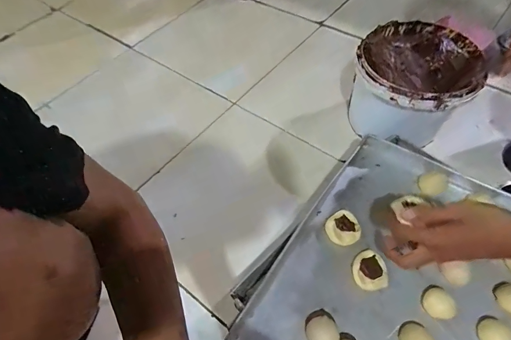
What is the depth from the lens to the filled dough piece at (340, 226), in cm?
52.6
